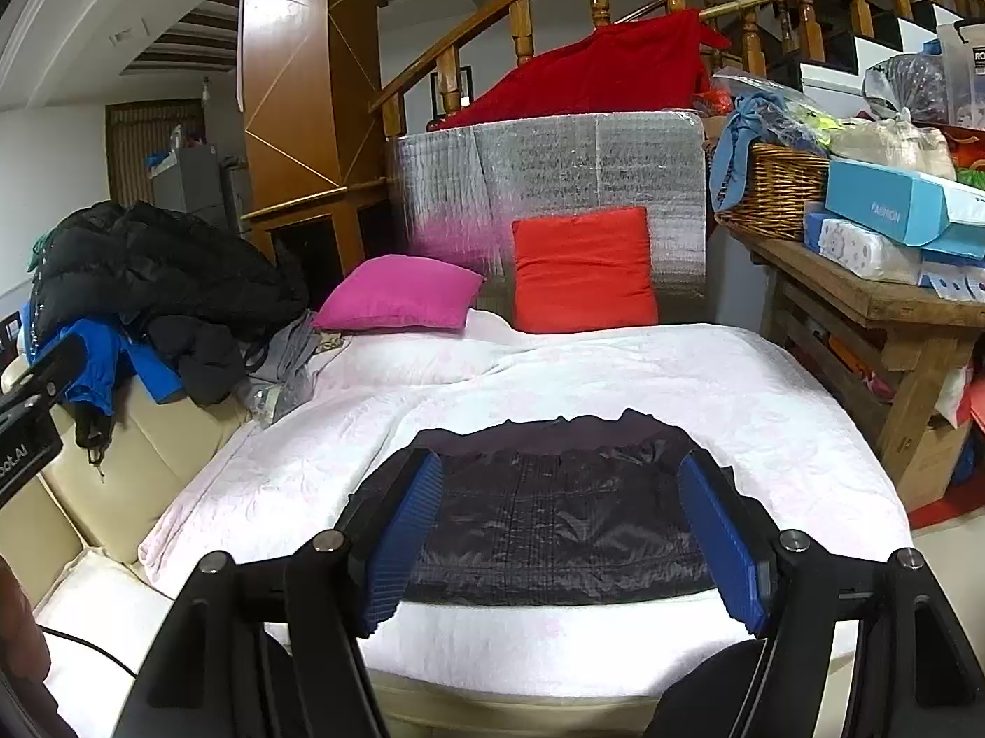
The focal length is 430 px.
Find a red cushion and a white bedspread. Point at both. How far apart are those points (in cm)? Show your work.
Red cushion: at (584, 273), depth ≈ 121.9 cm
White bedspread: at (479, 399), depth ≈ 85.5 cm
Offset in the image plane ≈ 38.8 cm
Depth offset = 121.9 - 85.5 = 36.4 cm
Straight-line distance = √(offset in the image plane² + depth offset²) = √(38.8² + 36.4²) = 53.2 cm
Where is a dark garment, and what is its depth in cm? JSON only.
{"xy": [560, 517], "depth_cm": 47.8}
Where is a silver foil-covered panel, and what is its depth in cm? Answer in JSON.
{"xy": [549, 168], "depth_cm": 125.7}
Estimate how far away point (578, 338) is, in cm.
108.1
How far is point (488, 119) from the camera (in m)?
1.21
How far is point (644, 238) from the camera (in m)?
1.25
